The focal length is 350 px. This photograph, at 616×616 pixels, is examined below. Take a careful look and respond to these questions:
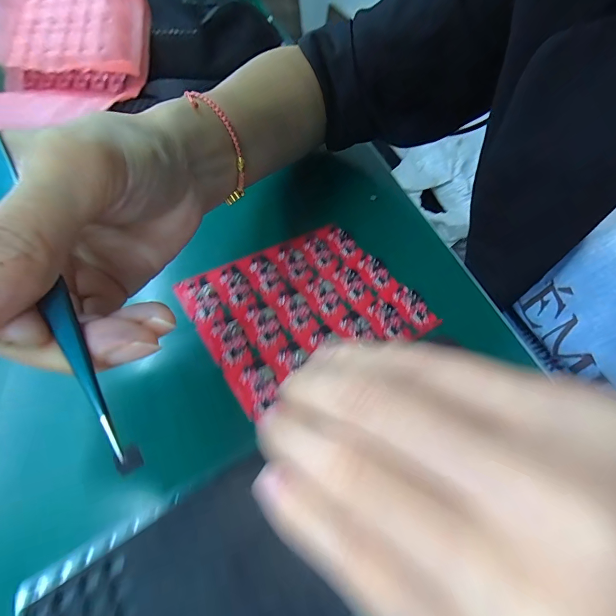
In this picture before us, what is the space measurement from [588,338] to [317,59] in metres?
0.26

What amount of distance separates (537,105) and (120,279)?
210 mm

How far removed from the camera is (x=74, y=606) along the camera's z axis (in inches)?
4.73

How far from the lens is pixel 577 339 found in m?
0.20

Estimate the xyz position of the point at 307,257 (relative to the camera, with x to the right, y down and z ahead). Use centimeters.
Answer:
(-0.1, -3.6, 25.0)

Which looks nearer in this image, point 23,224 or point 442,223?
point 23,224

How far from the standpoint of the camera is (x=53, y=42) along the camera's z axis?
15.19 inches

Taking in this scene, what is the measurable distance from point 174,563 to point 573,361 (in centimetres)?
22.8

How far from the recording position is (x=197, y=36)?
43.2 centimetres

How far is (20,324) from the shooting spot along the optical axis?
90 mm

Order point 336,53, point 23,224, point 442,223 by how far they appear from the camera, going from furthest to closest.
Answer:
point 442,223 > point 336,53 > point 23,224

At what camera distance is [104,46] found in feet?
1.27

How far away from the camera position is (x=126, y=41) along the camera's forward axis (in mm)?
405

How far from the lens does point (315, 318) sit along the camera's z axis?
217 mm

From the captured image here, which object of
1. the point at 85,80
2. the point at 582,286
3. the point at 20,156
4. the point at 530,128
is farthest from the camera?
the point at 85,80

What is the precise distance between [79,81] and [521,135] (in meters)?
0.47

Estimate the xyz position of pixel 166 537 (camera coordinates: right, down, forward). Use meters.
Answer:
(-0.056, 0.090, 0.133)

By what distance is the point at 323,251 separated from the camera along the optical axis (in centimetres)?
25.5

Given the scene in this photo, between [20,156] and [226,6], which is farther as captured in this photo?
[226,6]

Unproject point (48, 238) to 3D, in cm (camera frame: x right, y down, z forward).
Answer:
(-7.1, -1.9, 9.4)

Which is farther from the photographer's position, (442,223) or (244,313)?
(442,223)

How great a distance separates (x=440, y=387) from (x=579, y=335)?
16.1 centimetres

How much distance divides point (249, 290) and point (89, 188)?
0.13 metres
